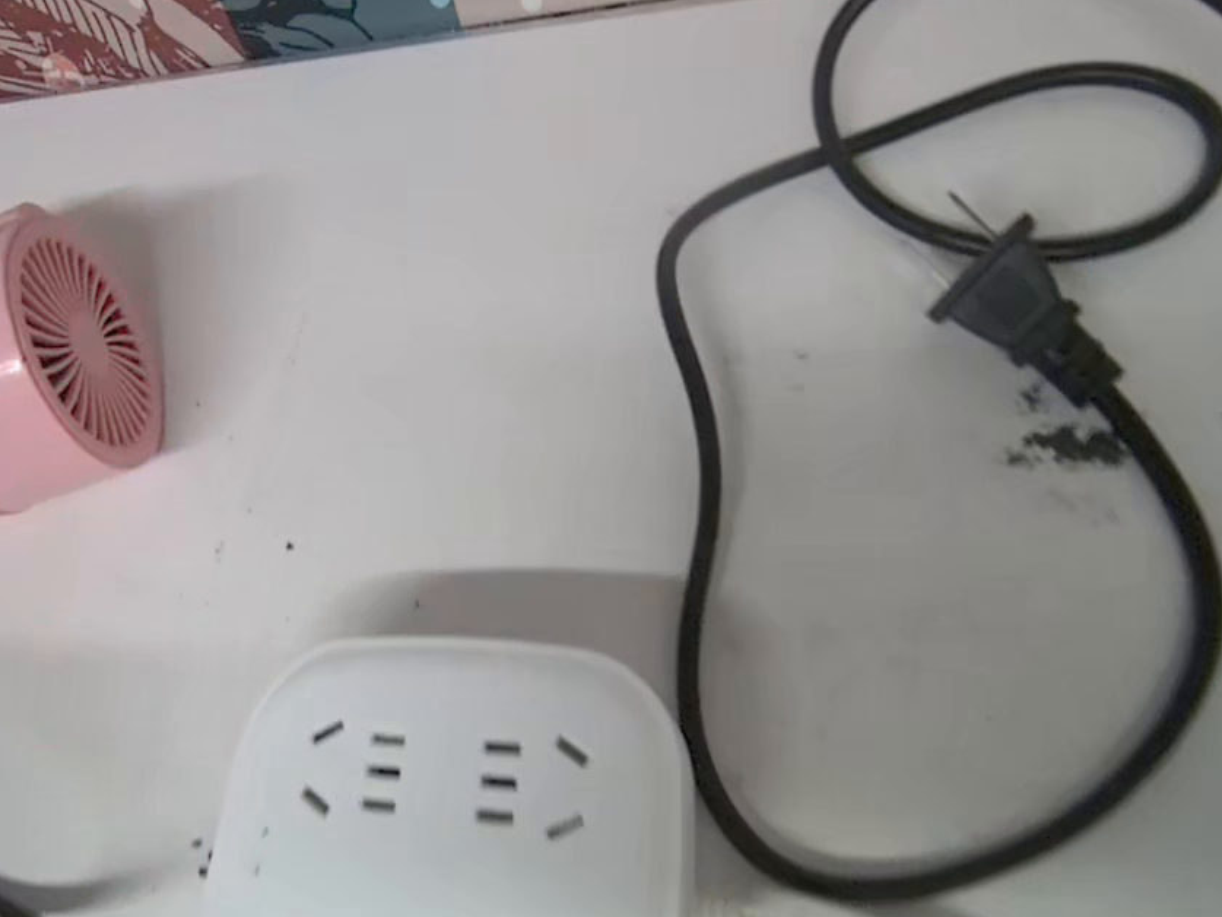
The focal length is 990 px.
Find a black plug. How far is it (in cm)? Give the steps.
Pixel: (1002, 298)
Opposite edges: (973, 259), (1105, 392)
Apparent size = √((1105 - 973)² + (392 - 259)²) = 187 px
Real size ≈ 3.9 cm
Depth = focal length × real size / apparent size = 990 × 3.9 / 187 = 20.6 cm
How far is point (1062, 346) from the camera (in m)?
0.216
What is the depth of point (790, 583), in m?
0.225
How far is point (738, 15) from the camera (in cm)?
29.1
